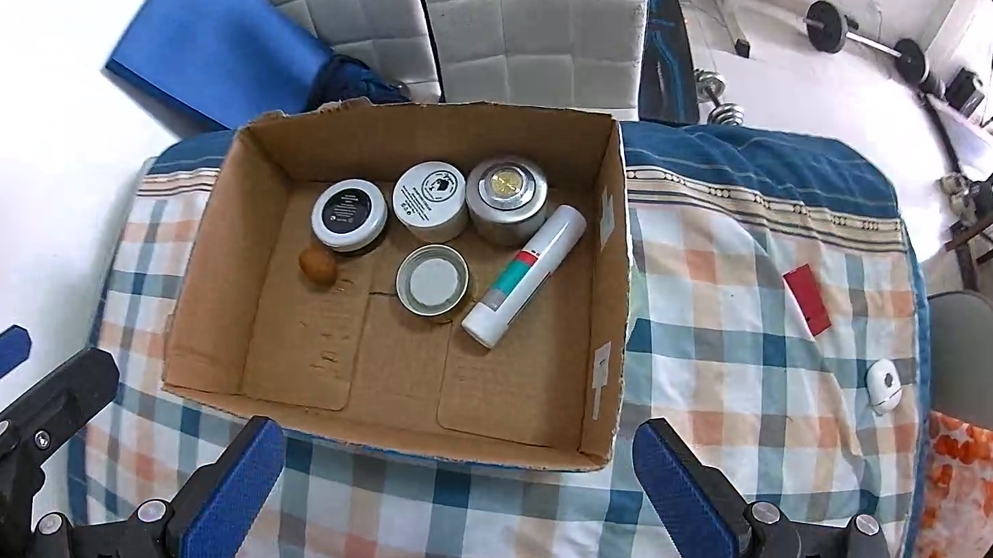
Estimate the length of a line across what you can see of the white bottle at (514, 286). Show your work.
True size ≈ 13.7 cm
Edges: (474, 337), (576, 210)
Apparent size = sqrt((576 - 474)^2 + (337 - 210)^2) = 163 px
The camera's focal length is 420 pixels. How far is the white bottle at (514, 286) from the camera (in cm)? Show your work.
Depth = focal length * true size / apparent size = 420 * 13.7 / 163 = 35.3 cm
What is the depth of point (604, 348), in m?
0.282
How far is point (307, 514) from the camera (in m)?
0.334
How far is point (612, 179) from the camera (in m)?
0.297
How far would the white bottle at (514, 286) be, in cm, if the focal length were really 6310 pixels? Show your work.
Depth = focal length * true size / apparent size = 6310 * 13.7 / 163 = 530.3 cm
